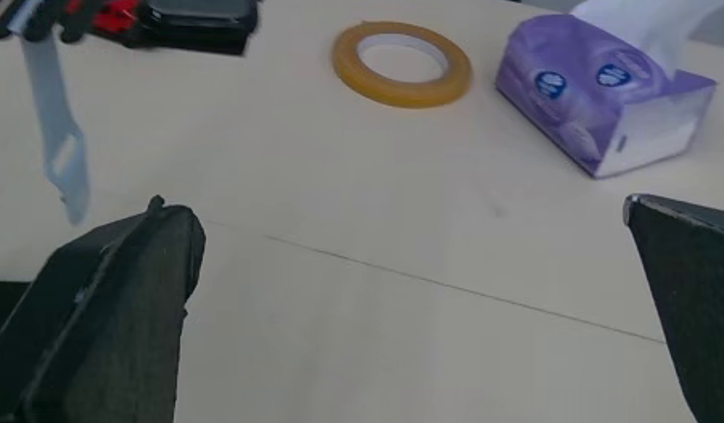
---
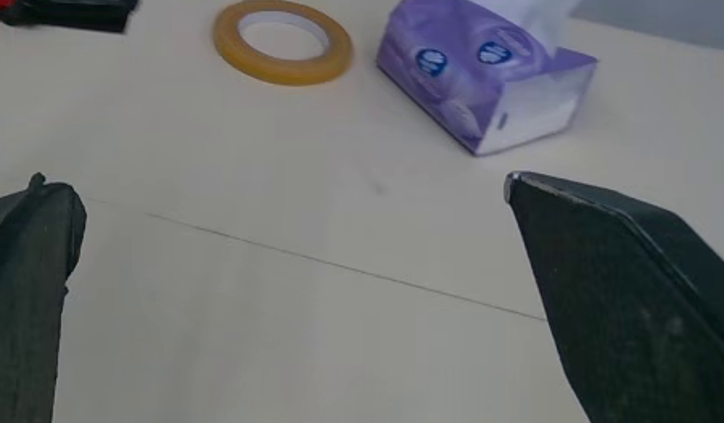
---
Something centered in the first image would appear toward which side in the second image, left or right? left
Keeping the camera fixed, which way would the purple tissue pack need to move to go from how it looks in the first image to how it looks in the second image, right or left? left
